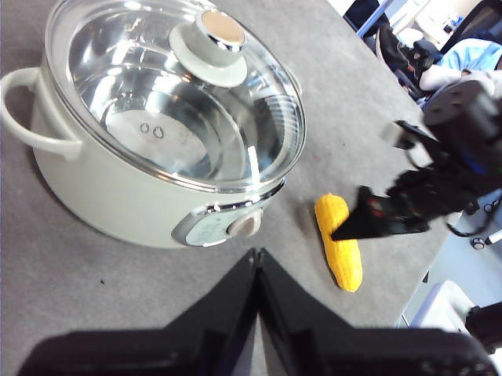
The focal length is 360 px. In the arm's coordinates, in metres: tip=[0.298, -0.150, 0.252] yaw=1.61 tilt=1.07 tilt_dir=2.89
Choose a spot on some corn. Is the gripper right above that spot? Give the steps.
Corn: pixel (339, 252)
Going straight down, the gripper lands at: (128, 372)
Gap right in the picture ≈ 0.231 m
Gap up in the picture ≈ 0.153 m
Picture right, in the arm's axes = (cos(yaw), sin(yaw)) = (cos(1.61), sin(1.61)) = (-0.039, 0.999)
Picture up, in the arm's axes = (-sin(yaw), cos(yaw)) = (-0.999, -0.039)
Move = gap right × picture right + gap up × picture up = 0.231 × (-0.039, 0.999) + 0.153 × (-0.999, -0.039) = (-0.162, 0.225) m
Goal = tip + move = (0.298, -0.150) + (-0.162, 0.225) = (0.136, 0.075) m
Distance to move = √((-0.162)² + 0.225²) = 0.277 m
Lined up (within 0.02 m)? 0.277 ≥ 0.02, so no
